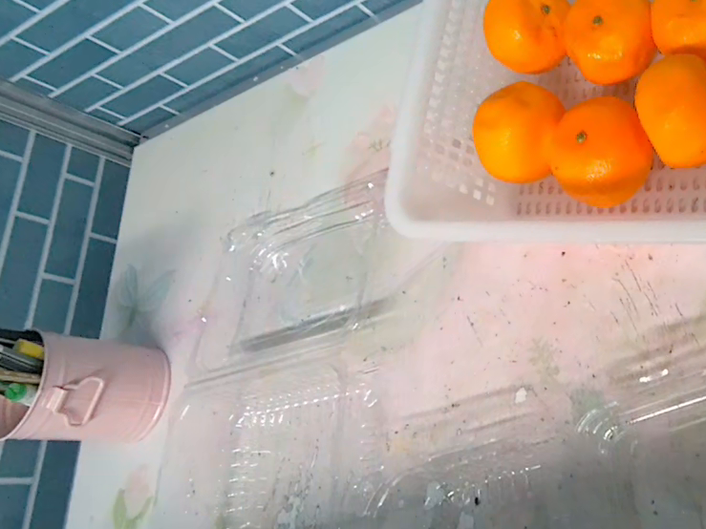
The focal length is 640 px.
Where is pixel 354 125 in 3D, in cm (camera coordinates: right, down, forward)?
(0.4, -14.0, 72.6)

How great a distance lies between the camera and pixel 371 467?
58.7 centimetres

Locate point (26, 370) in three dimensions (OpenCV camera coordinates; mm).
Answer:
(-267, 81, 717)

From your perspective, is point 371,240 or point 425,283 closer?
point 425,283

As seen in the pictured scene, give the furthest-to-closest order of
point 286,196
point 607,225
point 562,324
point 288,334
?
1. point 286,196
2. point 288,334
3. point 562,324
4. point 607,225

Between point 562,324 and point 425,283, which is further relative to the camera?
point 425,283

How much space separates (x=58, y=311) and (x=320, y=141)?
40.7 centimetres

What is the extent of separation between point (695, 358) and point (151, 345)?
2.087 feet

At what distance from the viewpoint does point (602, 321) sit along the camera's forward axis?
0.460 meters

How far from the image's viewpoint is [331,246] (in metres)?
0.698

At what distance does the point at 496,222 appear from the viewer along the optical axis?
0.432 m

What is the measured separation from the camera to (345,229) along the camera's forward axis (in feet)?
2.266

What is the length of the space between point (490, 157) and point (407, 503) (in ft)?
0.870

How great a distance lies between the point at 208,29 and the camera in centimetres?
81.3

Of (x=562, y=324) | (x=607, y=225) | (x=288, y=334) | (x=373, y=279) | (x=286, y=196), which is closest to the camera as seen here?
(x=607, y=225)

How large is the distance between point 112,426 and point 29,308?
0.236 m

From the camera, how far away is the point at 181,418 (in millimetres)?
789

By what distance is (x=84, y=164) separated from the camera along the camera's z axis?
1.024 m

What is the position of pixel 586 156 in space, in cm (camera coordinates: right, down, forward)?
(15.6, -6.8, 41.9)

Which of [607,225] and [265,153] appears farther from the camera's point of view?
[265,153]

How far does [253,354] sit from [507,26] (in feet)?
1.345

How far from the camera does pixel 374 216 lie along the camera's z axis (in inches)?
26.26

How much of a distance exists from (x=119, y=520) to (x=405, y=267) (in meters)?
0.402
